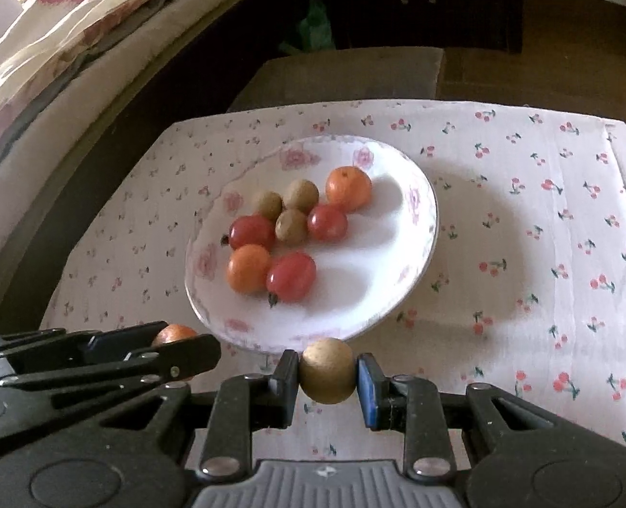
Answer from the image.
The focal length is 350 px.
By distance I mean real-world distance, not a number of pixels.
Q1. how far is it the point at [487, 449] to the point at [366, 325]
A rough figure will do.
A1. Around 5 inches

Q2. How much further from the camera does the point at [99, 203] appear to be than the point at [235, 209]? A rough figure will do.
A2. Around 5 inches

Q3. closer to camera: the point at [487, 449] or the point at [514, 215]?
A3. The point at [487, 449]

Q4. I'm wondering how far the point at [477, 85] is from the point at [99, 203]. A rough figure will do.
A4. Around 33 inches

Q5. The point at [514, 215] and the point at [235, 209]: distance? A rough figure will do.
A5. Around 9 inches

Q6. What depth would a depth sensor at the camera report for the point at [542, 180]? A rough figure will do.
A6. Around 9 inches

Q7. Find the distance between the point at [366, 325] and the camera. A rough figure will do.
A7. Around 7 inches

